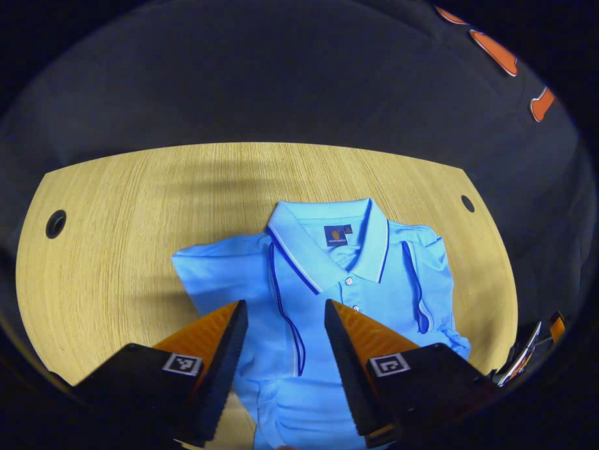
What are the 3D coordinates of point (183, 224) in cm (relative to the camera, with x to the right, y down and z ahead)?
(-14.2, -0.2, 22.6)

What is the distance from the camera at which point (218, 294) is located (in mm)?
193

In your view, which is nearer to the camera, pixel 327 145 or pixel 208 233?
pixel 208 233

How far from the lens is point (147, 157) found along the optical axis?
0.844 feet

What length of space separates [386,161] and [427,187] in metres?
0.108

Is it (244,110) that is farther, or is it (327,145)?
(327,145)

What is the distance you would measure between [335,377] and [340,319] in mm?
130

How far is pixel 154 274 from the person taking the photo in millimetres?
184

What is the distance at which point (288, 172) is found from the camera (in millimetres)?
302

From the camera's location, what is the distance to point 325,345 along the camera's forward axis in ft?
0.610

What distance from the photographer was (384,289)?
234 mm

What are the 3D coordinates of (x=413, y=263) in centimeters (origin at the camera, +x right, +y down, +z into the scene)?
(15.8, 5.9, 25.5)

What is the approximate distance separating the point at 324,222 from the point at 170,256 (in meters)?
0.194

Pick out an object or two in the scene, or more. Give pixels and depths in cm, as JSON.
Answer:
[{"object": "shirt", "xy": [325, 280], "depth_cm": 22.3}]

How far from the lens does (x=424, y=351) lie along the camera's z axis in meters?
0.067

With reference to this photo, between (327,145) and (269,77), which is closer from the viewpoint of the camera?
(269,77)

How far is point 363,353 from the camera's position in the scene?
0.080m

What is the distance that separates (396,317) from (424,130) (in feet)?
1.184
